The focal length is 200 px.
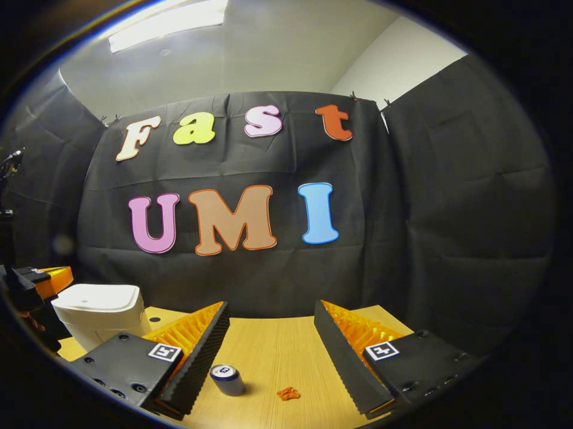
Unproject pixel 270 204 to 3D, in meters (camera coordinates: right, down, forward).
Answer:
(-0.068, -0.054, 0.860)

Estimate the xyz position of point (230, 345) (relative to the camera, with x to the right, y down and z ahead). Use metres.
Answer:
(-0.176, 0.493, 0.496)

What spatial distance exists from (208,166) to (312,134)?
560mm

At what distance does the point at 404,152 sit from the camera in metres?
1.009

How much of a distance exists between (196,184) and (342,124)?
0.911 meters

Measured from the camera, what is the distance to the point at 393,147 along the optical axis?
109.2 cm

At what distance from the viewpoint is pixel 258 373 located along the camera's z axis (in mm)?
348

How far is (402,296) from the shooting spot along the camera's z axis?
972mm

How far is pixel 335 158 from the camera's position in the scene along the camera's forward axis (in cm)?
97.2

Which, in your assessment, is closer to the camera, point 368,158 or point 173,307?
point 173,307

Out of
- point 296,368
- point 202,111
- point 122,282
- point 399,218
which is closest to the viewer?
point 296,368

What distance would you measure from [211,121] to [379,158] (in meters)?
0.963

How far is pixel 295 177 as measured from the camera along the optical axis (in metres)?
0.901

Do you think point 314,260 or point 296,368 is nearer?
point 296,368

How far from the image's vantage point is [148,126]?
79.9 cm

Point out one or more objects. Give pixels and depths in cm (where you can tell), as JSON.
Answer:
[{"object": "bin", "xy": [96, 310]}, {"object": "small orange crumpled paper", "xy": [287, 393]}, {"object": "dark pop can", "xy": [228, 379]}, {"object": "light wooden table", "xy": [273, 342], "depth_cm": 53.2}]

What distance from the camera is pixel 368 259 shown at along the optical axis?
0.920m

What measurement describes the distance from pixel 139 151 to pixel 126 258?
62.1 centimetres
